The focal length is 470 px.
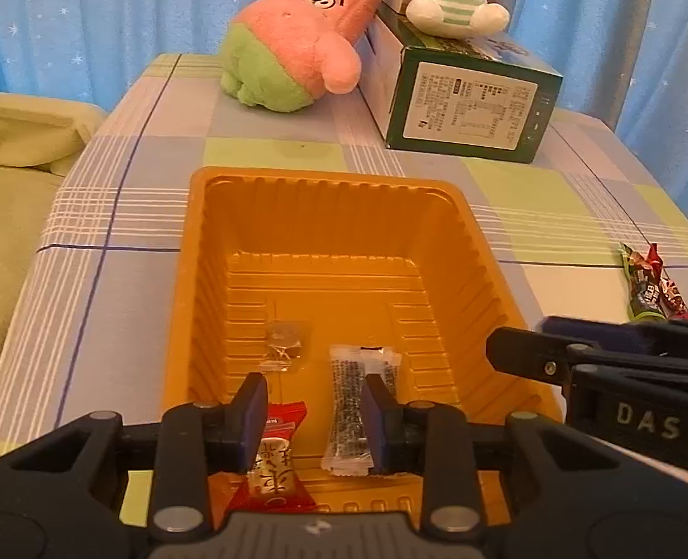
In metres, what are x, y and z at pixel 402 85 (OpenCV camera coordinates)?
(0.064, -0.206, 0.471)

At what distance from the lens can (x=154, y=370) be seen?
0.29m

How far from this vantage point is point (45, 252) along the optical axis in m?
0.34

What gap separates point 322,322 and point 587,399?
0.755 ft

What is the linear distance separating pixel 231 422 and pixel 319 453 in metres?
0.19

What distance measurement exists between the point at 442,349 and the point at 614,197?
0.40m

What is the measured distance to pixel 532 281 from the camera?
16.35 inches

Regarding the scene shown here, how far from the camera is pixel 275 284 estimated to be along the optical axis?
0.36 metres

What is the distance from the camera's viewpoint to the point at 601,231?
49.4 cm

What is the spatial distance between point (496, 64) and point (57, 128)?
882 mm

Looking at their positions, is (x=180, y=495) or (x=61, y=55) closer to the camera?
(x=180, y=495)

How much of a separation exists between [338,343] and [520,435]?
0.25 meters

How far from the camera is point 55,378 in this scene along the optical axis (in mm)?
267

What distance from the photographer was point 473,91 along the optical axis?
48.5 centimetres

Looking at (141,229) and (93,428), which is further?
(141,229)

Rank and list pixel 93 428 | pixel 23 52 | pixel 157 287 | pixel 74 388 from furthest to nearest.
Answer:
pixel 23 52 → pixel 157 287 → pixel 74 388 → pixel 93 428

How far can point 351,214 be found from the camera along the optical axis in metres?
0.37

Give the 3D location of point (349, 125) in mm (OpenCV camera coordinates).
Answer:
(8, -184, 547)

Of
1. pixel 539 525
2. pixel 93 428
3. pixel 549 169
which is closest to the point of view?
pixel 539 525

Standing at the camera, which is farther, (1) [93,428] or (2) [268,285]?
(2) [268,285]

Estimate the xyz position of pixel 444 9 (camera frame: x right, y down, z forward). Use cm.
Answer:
(11.0, -28.6, 43.7)

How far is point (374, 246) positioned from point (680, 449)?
310 mm

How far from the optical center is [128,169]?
0.42m
